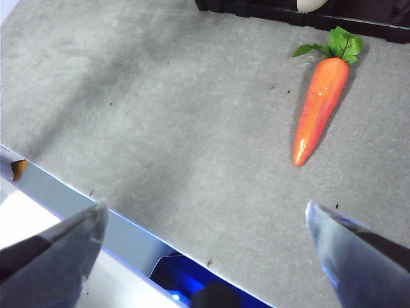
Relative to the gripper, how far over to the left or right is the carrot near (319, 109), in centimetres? The horizontal offset in the image from the tool tip to the carrot near (319, 109) is 13.1 centimetres to the right.
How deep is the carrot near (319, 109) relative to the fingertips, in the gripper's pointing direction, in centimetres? The gripper's remaining advance to be level with the carrot near (319, 109) is 22.5 centimetres.
